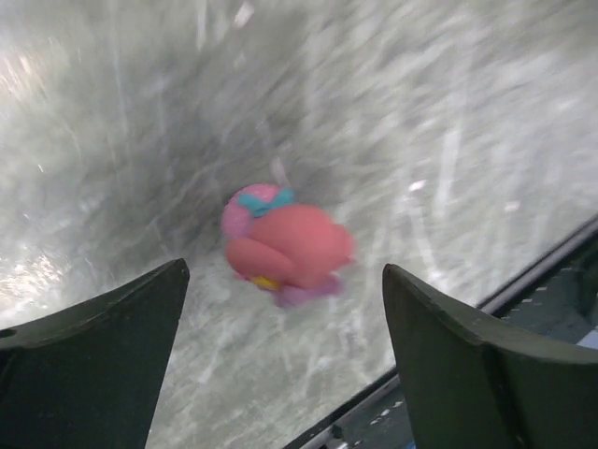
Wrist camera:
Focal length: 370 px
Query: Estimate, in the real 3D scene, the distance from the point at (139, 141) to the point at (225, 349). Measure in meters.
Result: 0.122 m.
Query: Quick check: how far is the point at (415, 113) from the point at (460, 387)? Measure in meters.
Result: 0.176 m.
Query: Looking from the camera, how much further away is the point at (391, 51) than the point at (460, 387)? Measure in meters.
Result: 0.120 m.
